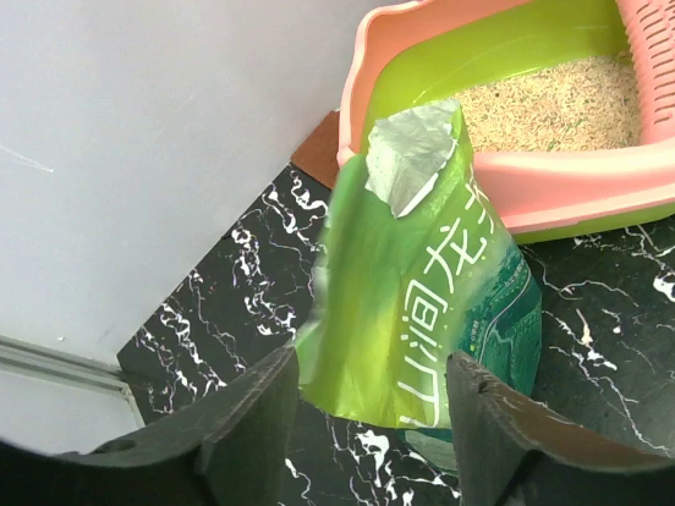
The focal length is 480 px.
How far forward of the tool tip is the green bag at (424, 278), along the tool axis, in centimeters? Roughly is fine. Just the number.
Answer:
13
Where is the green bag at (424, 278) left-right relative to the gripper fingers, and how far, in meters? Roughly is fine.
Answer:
right 0.03
